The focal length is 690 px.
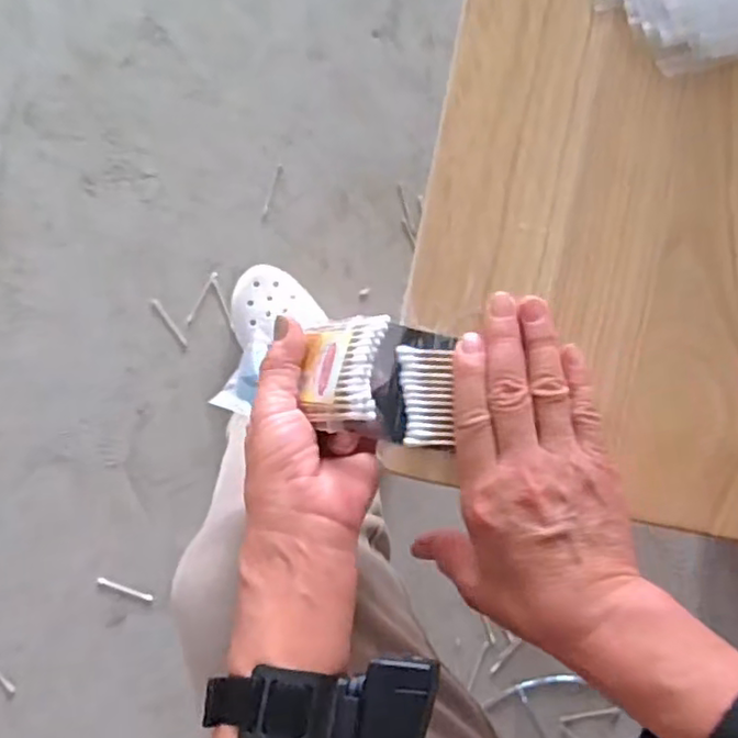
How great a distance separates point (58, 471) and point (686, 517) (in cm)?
81.7

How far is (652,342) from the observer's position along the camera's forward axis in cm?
36.7

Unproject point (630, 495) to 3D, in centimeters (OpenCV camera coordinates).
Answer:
(13.9, 6.8, 34.9)

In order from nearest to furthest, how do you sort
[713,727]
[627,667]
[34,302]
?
1. [713,727]
2. [627,667]
3. [34,302]

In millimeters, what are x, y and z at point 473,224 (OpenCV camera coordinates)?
(59, -77, 387)

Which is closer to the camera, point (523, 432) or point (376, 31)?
point (523, 432)

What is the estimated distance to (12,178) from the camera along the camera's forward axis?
97.6cm

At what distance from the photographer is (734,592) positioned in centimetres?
78.1

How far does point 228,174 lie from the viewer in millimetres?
975

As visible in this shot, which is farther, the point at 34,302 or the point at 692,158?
the point at 34,302

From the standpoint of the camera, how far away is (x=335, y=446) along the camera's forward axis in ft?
1.264

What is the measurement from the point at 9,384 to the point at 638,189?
835 millimetres

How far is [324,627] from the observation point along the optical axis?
32.5cm

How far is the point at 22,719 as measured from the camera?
84.0cm

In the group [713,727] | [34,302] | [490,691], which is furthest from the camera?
[34,302]

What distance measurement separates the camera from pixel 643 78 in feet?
1.286

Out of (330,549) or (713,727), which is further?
(330,549)

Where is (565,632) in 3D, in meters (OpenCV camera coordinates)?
(0.092, 0.124, 0.306)

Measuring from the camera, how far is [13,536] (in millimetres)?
902

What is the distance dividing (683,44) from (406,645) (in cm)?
37.6

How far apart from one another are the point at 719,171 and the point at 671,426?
14.8cm

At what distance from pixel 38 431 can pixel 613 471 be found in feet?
2.662

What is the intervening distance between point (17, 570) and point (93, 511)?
0.122 meters
